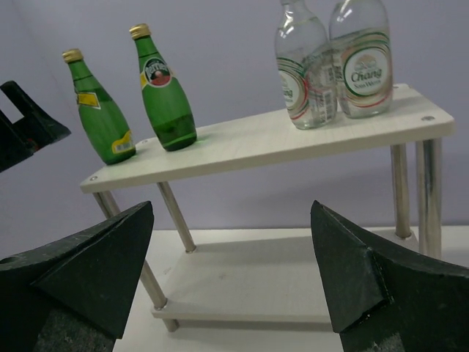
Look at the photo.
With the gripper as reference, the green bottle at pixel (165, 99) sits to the left.
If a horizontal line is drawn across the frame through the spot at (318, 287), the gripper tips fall above it.
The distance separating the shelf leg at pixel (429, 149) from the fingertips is 269 millimeters.
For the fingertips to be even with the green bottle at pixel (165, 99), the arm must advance 281 millimeters.
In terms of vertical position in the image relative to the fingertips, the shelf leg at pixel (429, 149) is further up.
